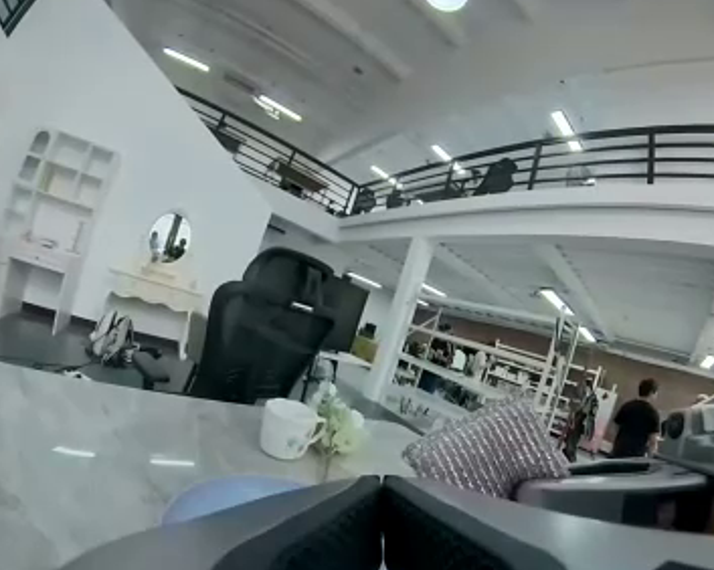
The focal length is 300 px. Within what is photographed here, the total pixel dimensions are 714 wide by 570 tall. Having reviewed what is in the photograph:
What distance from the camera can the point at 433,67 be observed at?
4.21 meters

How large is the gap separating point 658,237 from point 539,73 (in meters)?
2.83

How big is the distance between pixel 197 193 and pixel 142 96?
1.28 m

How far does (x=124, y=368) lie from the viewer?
2256 millimetres

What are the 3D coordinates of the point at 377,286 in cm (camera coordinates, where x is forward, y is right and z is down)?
(559.7, 36.9, 1.6)

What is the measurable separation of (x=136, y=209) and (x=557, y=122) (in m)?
5.13

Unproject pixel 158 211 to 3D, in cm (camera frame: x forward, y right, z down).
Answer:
(303.4, -213.7, -84.0)

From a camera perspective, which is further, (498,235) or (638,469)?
(498,235)

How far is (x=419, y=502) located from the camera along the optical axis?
0.257ft

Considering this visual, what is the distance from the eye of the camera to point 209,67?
4302 millimetres

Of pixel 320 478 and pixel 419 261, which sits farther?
pixel 419 261

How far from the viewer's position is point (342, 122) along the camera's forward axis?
5391 mm

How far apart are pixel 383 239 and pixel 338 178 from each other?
5.989 feet

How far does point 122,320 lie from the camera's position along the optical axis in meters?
2.35

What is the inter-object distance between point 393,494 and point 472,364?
3.78m

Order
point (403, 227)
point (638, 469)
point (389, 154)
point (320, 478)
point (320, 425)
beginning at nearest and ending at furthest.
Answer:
point (638, 469) < point (320, 478) < point (320, 425) < point (403, 227) < point (389, 154)

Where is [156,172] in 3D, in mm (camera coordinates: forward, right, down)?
(2997, -2166, -1262)

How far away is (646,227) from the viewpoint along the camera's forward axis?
6.116ft

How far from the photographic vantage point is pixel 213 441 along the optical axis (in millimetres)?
485

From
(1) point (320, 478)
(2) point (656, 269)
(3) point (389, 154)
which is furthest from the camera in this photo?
(3) point (389, 154)

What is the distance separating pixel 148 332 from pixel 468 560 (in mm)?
3565

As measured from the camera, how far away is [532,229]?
2.70 meters

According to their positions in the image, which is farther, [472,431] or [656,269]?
[656,269]
